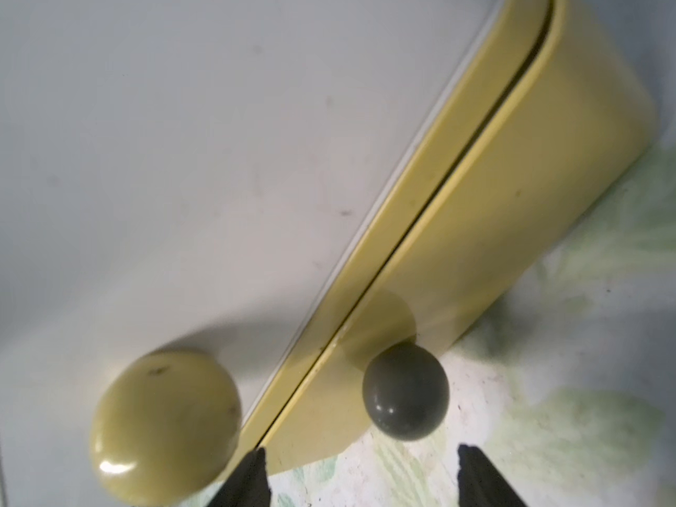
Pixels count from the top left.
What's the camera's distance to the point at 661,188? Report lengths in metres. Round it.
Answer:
Its depth is about 0.09 m.
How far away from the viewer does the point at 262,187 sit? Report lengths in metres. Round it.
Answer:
Its depth is about 0.06 m.
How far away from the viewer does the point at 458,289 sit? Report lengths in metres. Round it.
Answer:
Roughly 0.11 m from the viewpoint.
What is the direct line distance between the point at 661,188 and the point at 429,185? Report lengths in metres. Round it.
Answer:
Close to 0.07 m.
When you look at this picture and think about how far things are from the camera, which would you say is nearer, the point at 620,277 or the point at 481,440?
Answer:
The point at 620,277, it seems.
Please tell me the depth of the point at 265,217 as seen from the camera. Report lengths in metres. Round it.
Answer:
Close to 0.06 m.
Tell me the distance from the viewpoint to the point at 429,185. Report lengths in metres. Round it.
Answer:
Estimated at 0.07 m.
